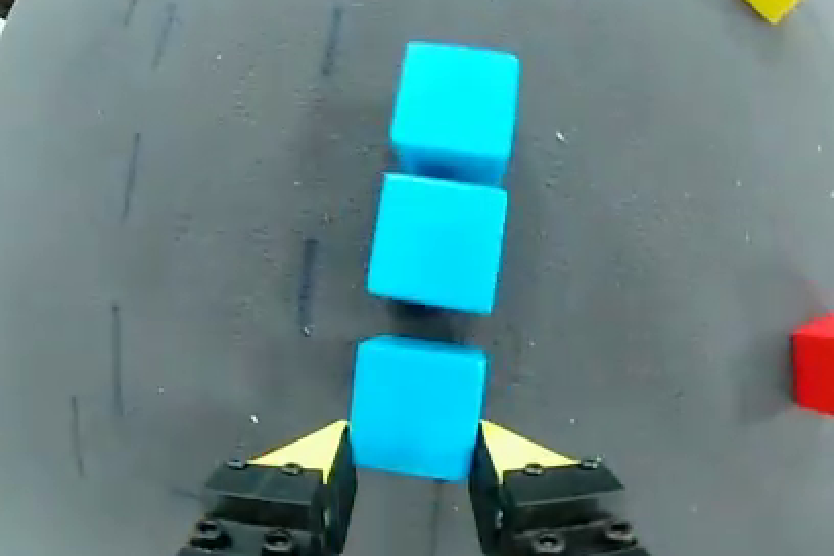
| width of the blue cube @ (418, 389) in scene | 3.1 cm |
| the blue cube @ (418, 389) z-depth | 9.8 cm |
